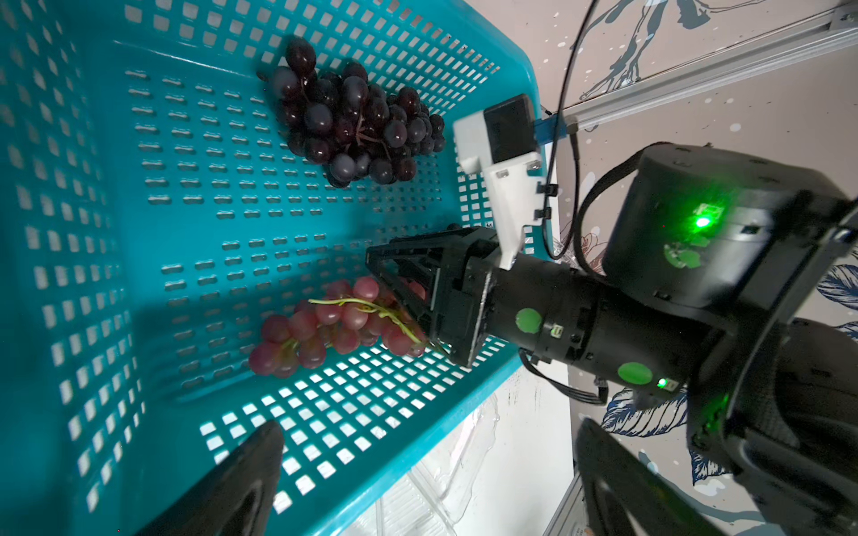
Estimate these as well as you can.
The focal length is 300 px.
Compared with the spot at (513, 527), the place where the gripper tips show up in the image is higher.
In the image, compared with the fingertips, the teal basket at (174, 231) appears higher.
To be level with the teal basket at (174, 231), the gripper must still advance 10 centimeters.
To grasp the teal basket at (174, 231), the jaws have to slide left.
